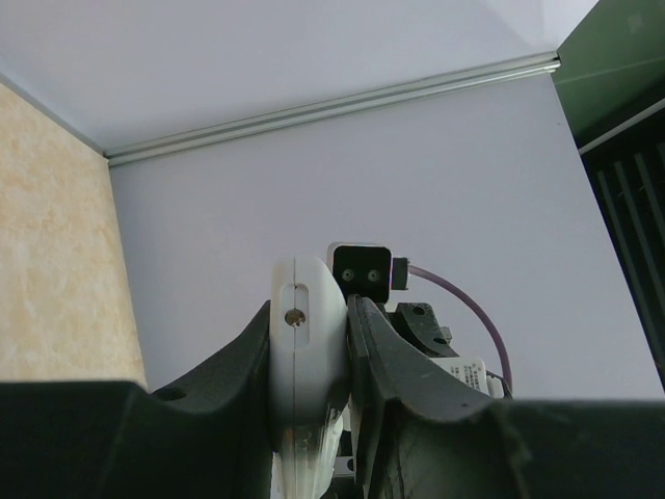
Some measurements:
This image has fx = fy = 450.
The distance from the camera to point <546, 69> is 931 mm.
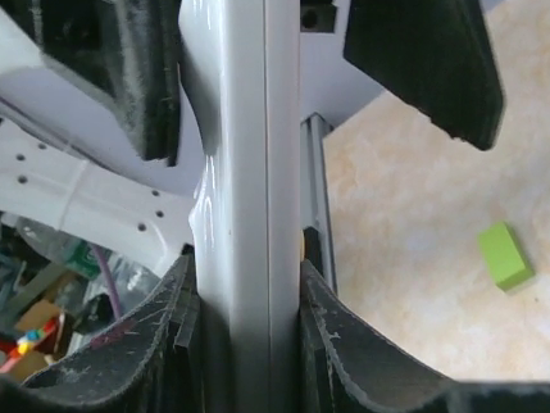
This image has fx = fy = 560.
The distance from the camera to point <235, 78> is 89 mm.
